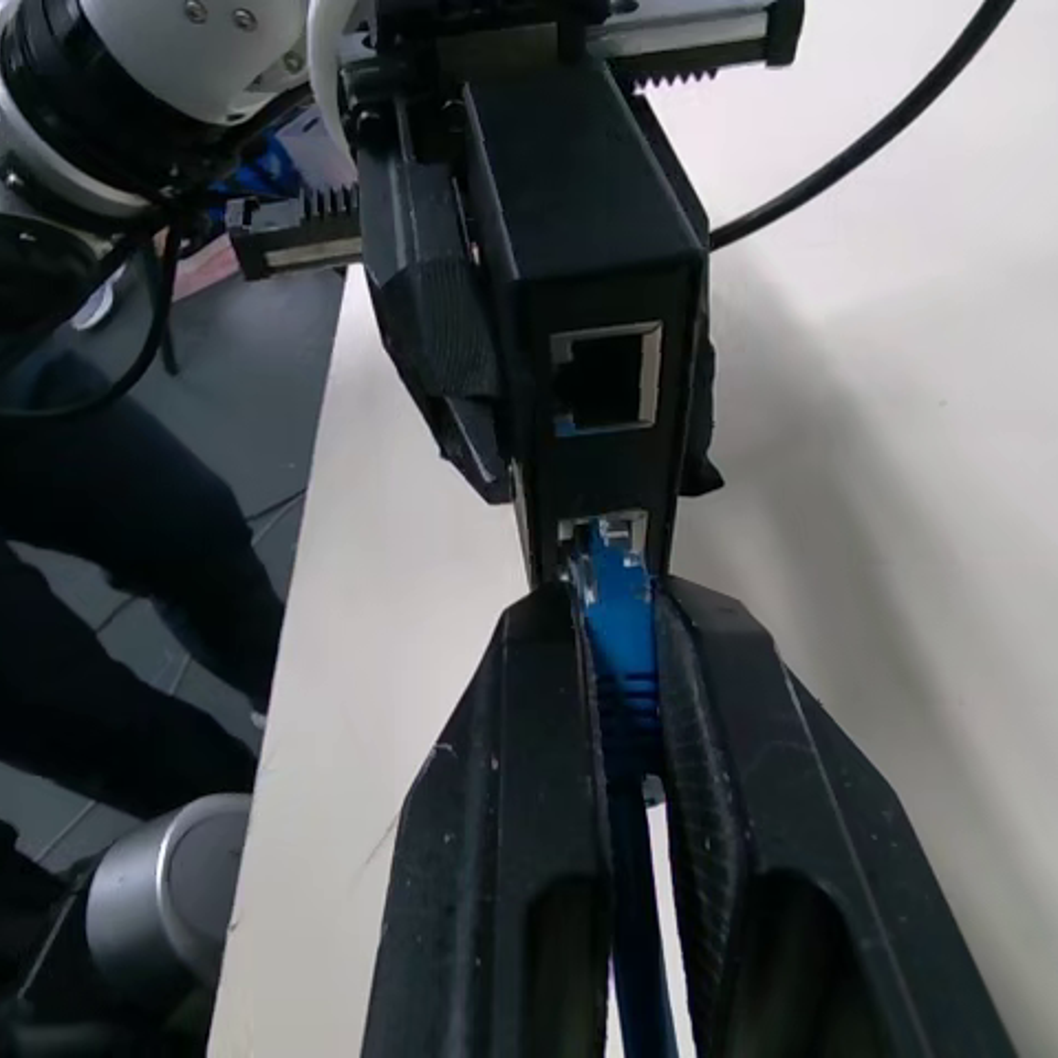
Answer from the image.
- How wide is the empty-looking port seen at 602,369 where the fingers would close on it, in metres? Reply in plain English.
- The real width of the empty-looking port seen at 602,369 is roughly 0.012 m.
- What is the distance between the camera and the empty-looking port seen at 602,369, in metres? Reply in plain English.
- The depth of the empty-looking port seen at 602,369 is 0.096 m.
